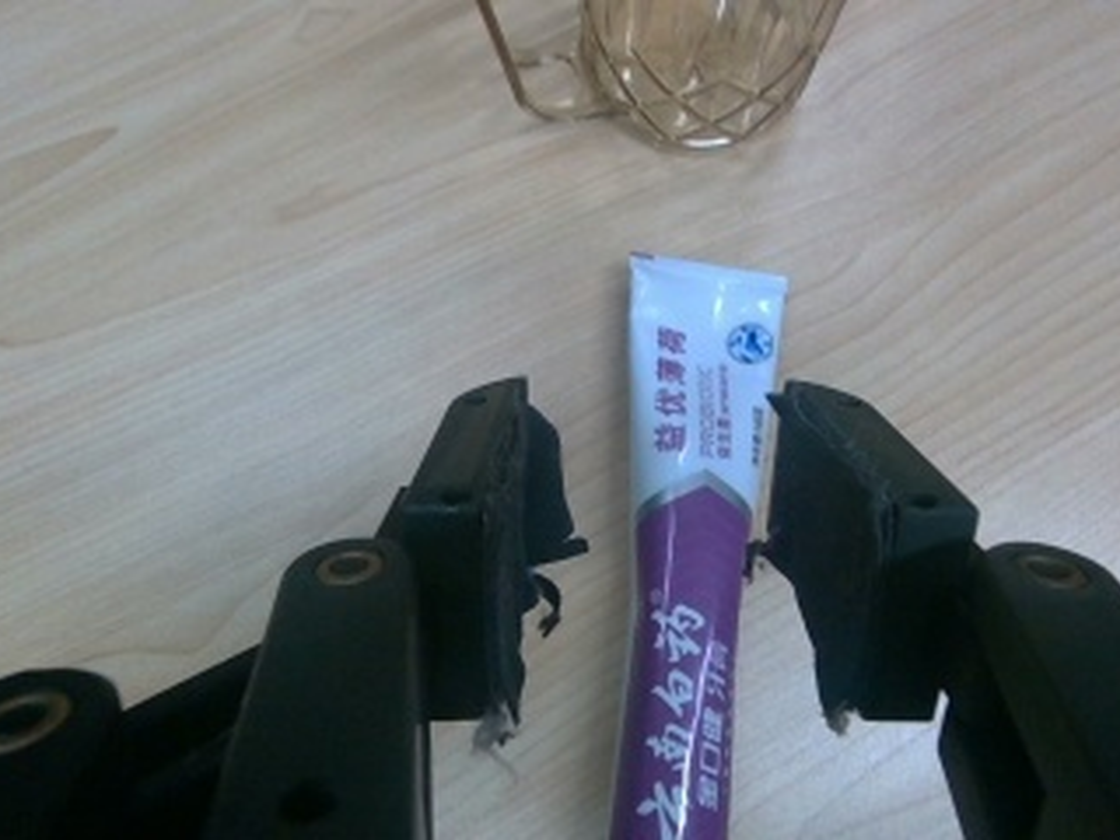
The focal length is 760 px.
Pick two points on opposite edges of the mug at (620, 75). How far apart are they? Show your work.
Physical size ≈ 9.2 cm
Edges: (505, 75), (810, 75)
Size in pixels = 810 - 505 = 305 px
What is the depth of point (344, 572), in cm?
7.3
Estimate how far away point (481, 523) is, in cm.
7.6
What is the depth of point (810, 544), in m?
0.093
